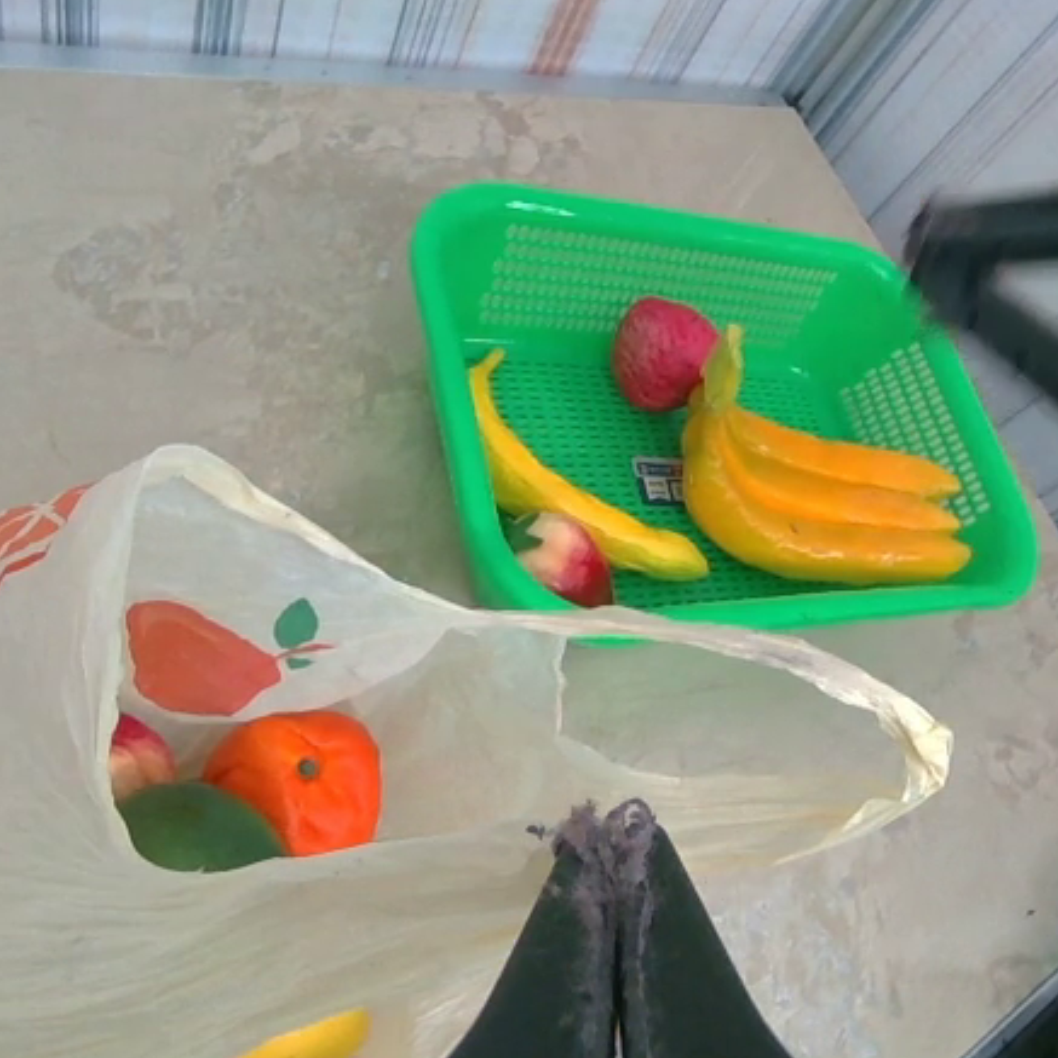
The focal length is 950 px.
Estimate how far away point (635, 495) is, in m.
0.577
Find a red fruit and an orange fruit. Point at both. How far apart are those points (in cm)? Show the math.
Red fruit: pixel (664, 349), depth ≈ 56.9 cm
Orange fruit: pixel (308, 778), depth ≈ 36.3 cm
Difference across the image ≈ 25.7 cm
Depth difference = 56.9 - 36.3 = 20.6 cm
Straight-line distance = sqrt(difference across the image^2 + depth difference^2) = sqrt(25.7^2 + 20.6^2) = 32.9 cm
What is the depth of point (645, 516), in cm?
57.1
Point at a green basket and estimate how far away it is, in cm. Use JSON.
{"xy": [565, 240], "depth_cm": 53.9}
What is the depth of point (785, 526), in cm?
55.5
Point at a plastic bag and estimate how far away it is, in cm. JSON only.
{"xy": [395, 700], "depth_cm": 40.2}
